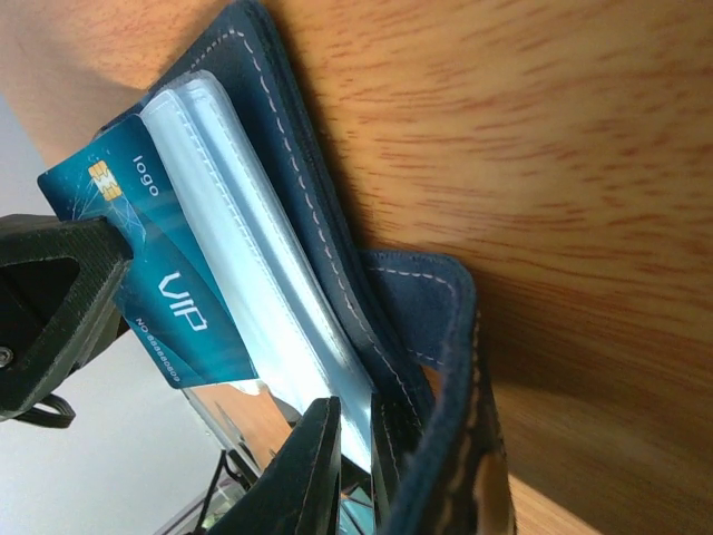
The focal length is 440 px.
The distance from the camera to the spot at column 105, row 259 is 13 cm.
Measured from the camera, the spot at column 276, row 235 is 8 cm away.
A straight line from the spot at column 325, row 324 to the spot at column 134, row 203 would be 8 cm long.
